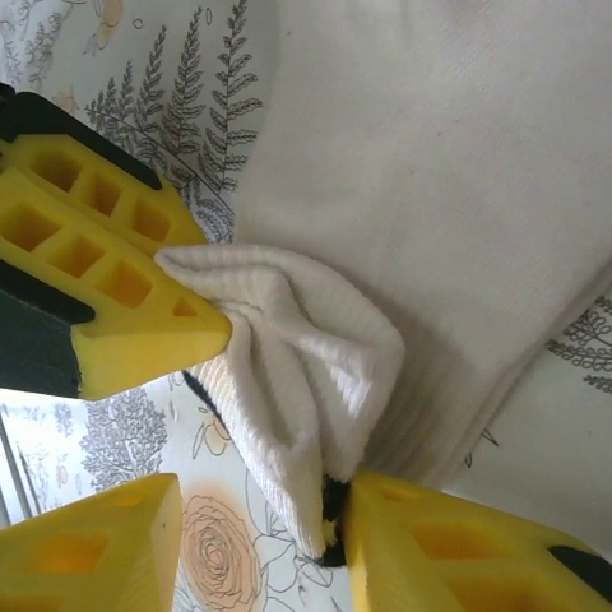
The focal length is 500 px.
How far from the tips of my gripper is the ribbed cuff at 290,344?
The fingertips are 3.1cm from the ribbed cuff.
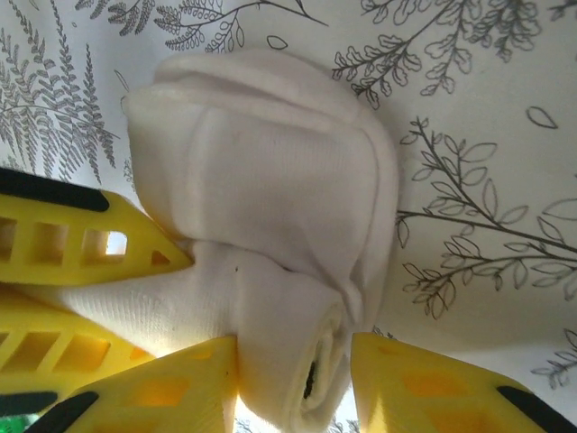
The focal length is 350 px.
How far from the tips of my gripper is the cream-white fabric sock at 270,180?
The fingertips are 4.5cm from the cream-white fabric sock.
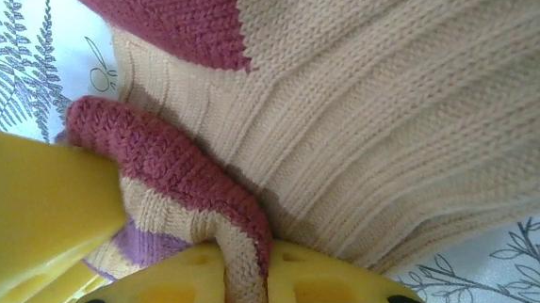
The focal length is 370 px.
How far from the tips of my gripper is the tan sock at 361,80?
The fingertips are 5.3cm from the tan sock at 361,80.
